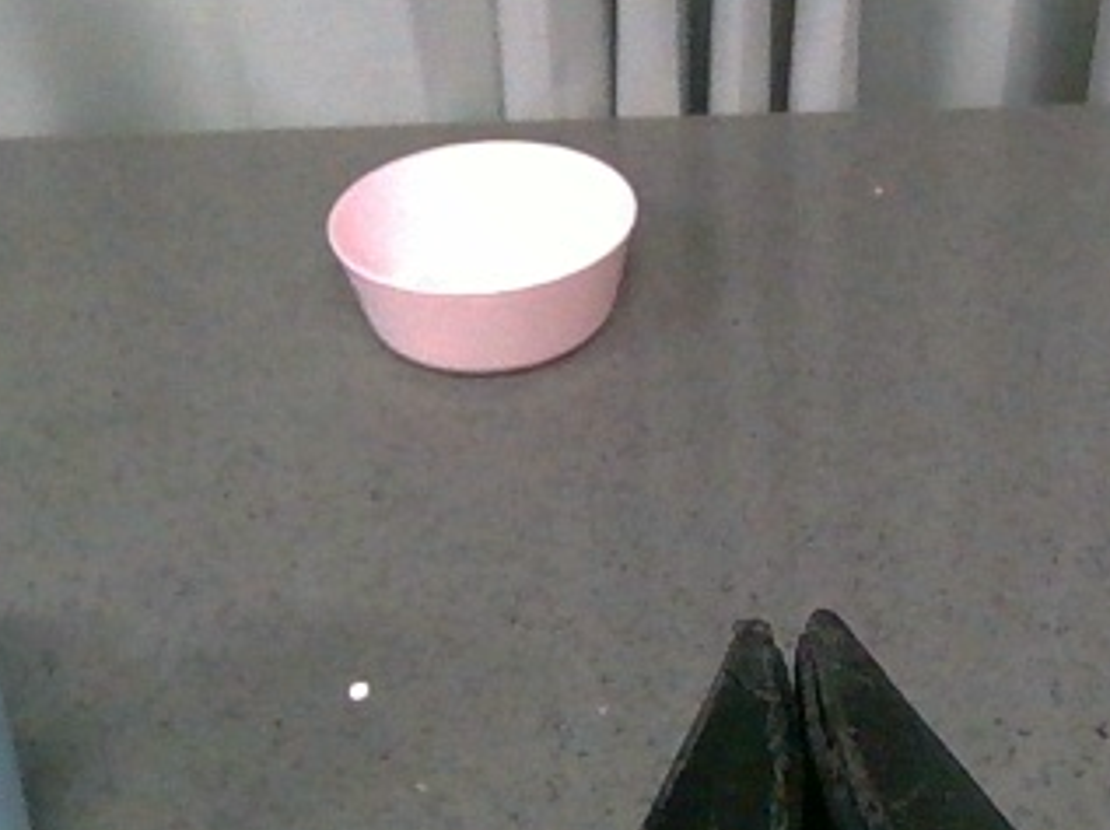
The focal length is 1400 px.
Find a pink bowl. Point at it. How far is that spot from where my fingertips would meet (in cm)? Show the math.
Where the fingertips would meet: pixel (783, 655), depth ≈ 10.0 cm
Pink bowl: pixel (481, 253), depth ≈ 58.7 cm
Forward = object depth − fingertip depth = 58.7 − 10.0 = 48.7 cm
Right of the fingertips ≈ -8.9 cm
Down from the fingertips ≈ -5.9 cm
Distance = √(forward² + right² + down²) = √(48.7² + (-8.9)² + (-5.9)²) = 49.9 cm
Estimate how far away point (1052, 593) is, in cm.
42.4
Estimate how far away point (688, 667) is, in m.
0.40
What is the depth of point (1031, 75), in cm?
72.9
